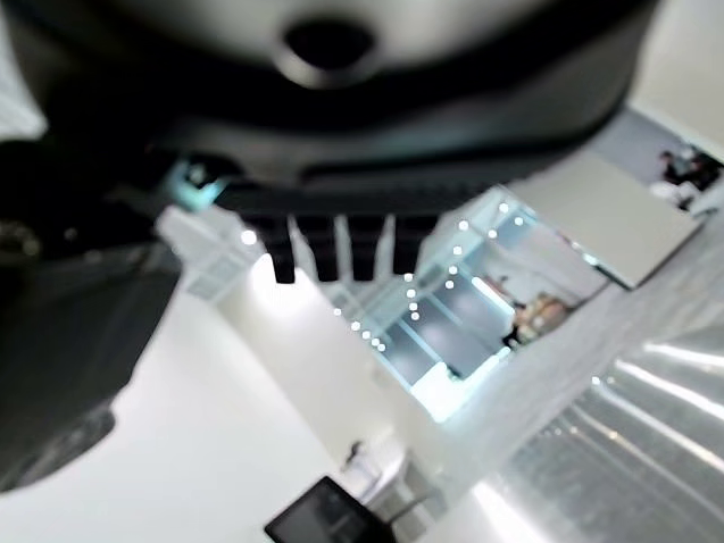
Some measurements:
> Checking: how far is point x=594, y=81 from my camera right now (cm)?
4.8 cm
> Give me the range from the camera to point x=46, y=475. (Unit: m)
0.079 m
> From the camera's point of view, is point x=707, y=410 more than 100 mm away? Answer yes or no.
Yes
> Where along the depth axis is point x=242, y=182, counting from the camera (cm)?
7.2 cm
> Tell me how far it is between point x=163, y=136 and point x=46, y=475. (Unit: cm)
8.7 cm
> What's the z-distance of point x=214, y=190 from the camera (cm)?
6.9 cm
